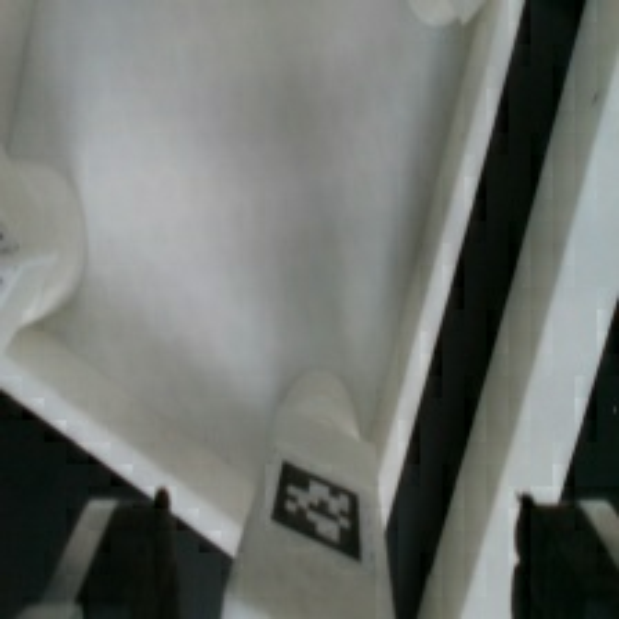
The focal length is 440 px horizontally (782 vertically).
From this vantage point, how far off is the surface at (23, 396)?
A: 14.3 centimetres B: 6.9 centimetres
-> A
Where along the depth axis is the surface at (255, 56), counting from the camera?
A: 9.9 centimetres B: 16.1 centimetres
-> B
I want to know how far the surface at (548, 266) is from the surface at (12, 145).
A: 19.4 centimetres B: 27.4 centimetres C: 13.8 centimetres D: 9.8 centimetres
-> A
Using depth, how far is the surface at (23, 396) from the surface at (230, 548)?
A: 3.8 centimetres B: 14.2 centimetres C: 7.3 centimetres
-> C
